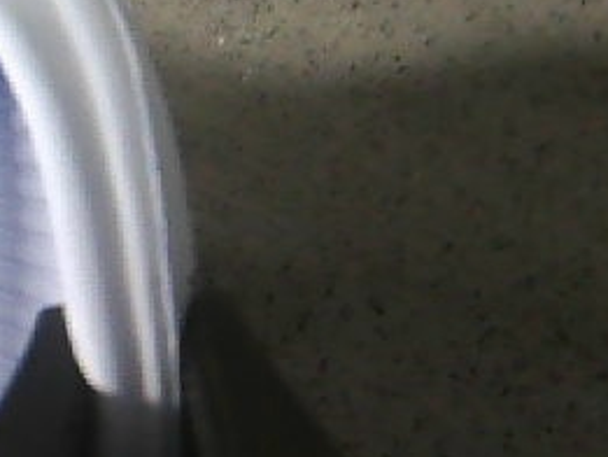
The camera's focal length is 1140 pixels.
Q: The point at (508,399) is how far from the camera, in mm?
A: around 233 millimeters
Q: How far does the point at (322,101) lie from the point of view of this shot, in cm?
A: around 30.8 centimeters
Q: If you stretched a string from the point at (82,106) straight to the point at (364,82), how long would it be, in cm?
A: around 19.8 centimeters
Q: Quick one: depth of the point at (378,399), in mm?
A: around 258 millimeters
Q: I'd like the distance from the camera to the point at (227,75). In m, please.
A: around 0.348 meters
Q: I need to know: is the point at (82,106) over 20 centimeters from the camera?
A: no
